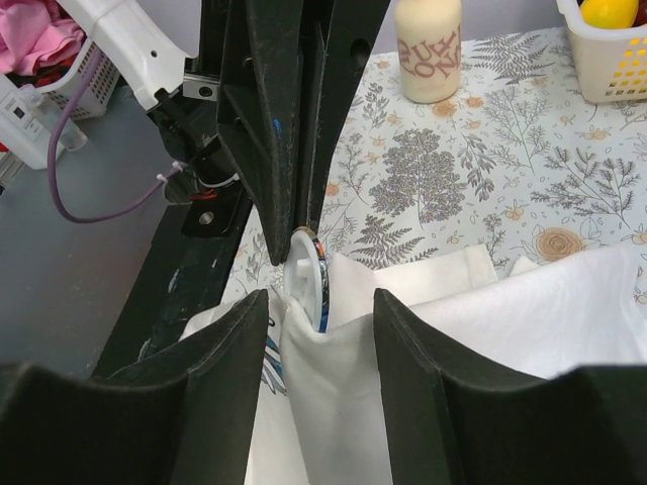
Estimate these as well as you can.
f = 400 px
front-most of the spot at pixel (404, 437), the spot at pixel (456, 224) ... The spot at pixel (404, 437).
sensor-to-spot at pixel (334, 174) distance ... 19.6 inches.
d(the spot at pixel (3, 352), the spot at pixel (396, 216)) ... 19.3 inches.
